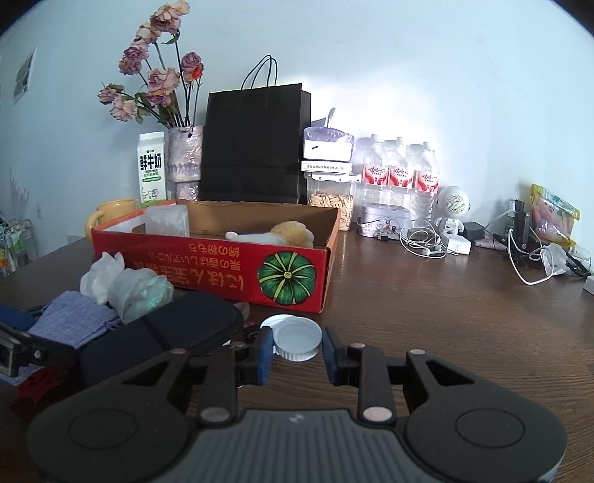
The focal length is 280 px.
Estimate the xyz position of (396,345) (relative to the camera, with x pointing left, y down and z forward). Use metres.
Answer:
(-0.092, 0.072, 0.240)

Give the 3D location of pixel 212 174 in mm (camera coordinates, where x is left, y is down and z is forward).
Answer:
(211, -233, 638)

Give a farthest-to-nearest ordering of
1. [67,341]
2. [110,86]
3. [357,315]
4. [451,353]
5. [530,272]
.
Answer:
1. [110,86]
2. [530,272]
3. [357,315]
4. [451,353]
5. [67,341]

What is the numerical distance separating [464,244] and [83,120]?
1.443 metres

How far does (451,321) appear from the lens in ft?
0.901

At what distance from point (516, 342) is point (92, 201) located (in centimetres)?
138.3

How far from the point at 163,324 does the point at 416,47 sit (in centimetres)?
78.4

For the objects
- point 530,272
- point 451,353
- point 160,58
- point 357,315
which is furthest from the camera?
point 160,58

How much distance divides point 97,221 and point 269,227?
346 mm

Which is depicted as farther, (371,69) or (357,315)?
(371,69)

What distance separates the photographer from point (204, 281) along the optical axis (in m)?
0.295

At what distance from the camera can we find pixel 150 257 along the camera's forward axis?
0.297 m

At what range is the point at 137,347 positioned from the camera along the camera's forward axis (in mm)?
171

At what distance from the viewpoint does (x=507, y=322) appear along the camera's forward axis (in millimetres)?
269

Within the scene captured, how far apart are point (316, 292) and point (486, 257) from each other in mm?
459

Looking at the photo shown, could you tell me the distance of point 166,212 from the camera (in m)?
0.361

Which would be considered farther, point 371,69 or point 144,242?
point 371,69

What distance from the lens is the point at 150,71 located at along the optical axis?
0.462m

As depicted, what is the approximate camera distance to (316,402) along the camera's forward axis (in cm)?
17.8

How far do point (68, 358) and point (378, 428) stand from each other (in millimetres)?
194

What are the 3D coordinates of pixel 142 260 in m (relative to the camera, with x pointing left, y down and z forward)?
(0.192, -0.010, 0.302)

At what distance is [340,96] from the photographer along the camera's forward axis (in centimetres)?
59.0

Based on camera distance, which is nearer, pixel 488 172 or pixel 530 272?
pixel 530 272
